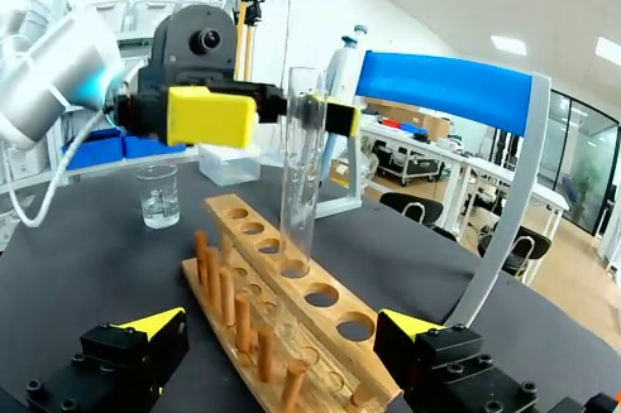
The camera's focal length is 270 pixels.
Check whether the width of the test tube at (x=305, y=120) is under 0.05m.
Yes.

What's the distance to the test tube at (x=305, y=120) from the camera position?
The camera is 5.0in from the test tube at (x=305, y=120).

